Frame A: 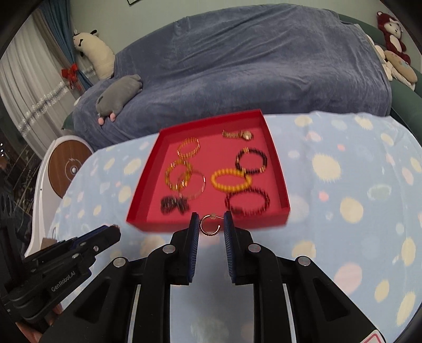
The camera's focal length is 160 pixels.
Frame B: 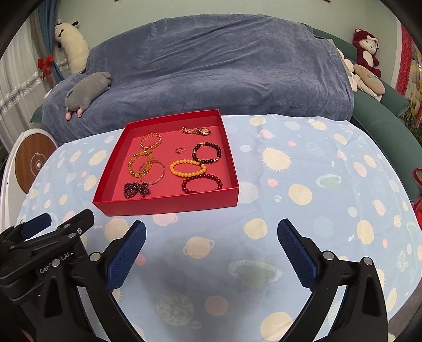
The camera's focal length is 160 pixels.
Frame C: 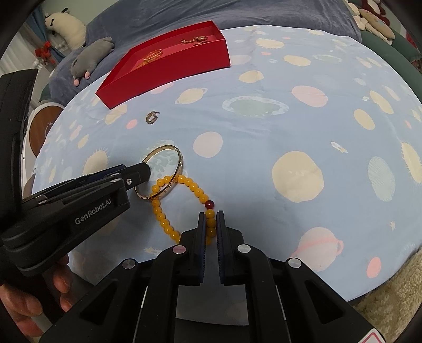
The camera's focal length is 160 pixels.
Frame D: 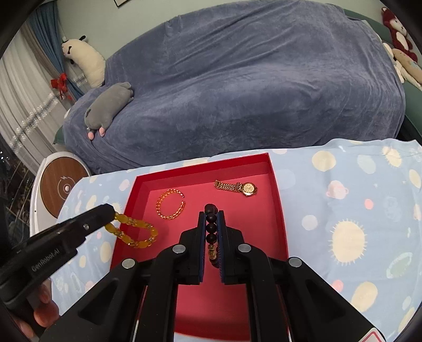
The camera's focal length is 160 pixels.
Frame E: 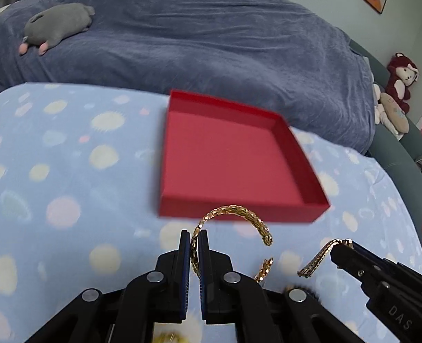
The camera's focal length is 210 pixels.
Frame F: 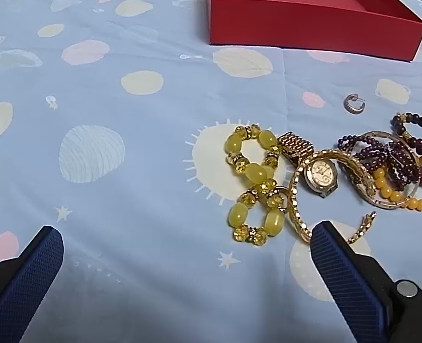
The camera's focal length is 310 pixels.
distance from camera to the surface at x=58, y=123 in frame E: 297 millimetres
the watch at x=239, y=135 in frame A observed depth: 345 millimetres
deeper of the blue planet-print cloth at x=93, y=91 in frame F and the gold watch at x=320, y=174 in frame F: The blue planet-print cloth
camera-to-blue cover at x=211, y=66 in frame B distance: 895 millimetres
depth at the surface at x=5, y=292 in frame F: 67 millimetres
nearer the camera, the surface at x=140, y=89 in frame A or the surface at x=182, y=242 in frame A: The surface at x=182, y=242 in frame A
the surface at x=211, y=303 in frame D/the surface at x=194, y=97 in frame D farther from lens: The surface at x=194, y=97 in frame D
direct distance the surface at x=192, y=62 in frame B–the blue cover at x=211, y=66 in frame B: 143 millimetres
